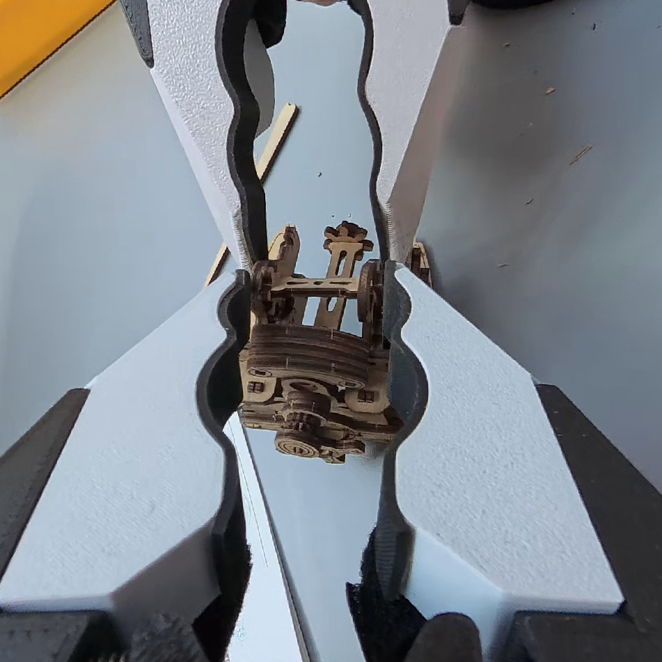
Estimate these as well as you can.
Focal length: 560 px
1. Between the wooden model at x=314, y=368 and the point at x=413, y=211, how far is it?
49 mm
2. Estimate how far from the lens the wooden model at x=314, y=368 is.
141 mm
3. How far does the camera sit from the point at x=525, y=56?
214 mm
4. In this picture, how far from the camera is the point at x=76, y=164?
371 mm
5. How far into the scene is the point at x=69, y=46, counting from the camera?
429 mm
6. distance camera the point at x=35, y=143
412 mm
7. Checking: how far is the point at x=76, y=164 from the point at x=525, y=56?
292 mm
